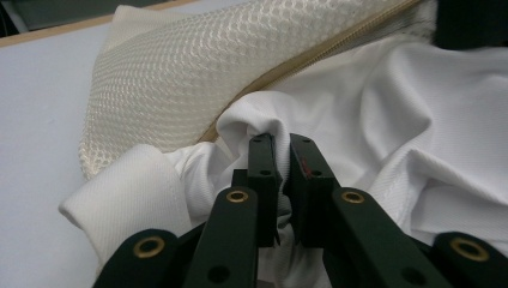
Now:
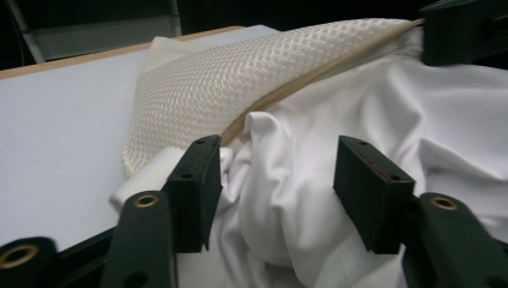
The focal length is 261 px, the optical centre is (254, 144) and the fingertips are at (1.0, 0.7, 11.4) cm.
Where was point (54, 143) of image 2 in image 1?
[22, 131]
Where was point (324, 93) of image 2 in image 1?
[318, 79]
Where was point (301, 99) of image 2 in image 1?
[293, 85]
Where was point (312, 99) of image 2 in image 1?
[305, 86]
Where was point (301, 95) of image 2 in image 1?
[294, 80]
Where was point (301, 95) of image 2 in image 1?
[294, 80]
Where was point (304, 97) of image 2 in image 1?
[297, 84]
